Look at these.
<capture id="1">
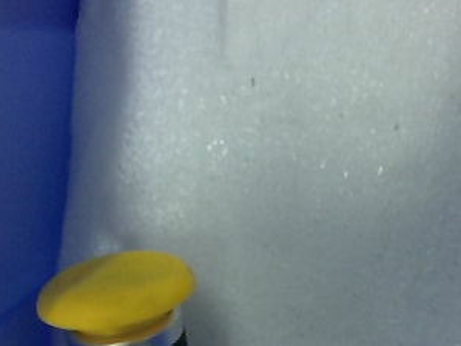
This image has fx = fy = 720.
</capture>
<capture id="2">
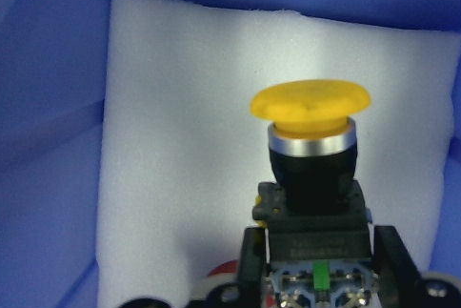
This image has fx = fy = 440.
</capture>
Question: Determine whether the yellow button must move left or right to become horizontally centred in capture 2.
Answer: left

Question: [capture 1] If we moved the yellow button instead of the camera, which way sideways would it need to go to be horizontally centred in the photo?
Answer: right

